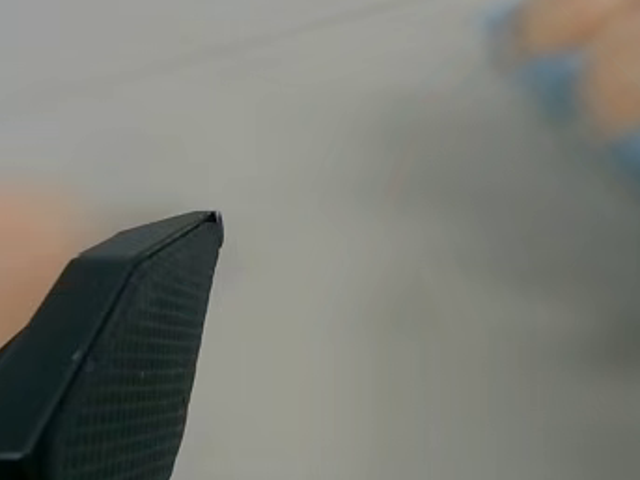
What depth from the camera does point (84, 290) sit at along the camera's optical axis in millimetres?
75

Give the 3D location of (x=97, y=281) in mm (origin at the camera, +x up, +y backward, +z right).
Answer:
(-4, -76, -22)

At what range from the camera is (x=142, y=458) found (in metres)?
0.078

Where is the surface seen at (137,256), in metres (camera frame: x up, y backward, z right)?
(-0.002, -0.080, -0.019)

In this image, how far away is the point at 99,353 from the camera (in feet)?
0.225

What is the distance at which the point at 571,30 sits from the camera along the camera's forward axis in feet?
0.694

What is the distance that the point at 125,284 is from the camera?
0.075 m

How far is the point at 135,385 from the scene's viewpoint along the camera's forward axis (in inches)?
2.96

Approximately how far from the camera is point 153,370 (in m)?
0.080

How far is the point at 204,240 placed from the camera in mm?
100

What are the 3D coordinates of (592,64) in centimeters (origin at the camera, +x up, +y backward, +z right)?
(4.9, -19.6, 7.6)

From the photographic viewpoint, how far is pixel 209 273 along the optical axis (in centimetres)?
10.2
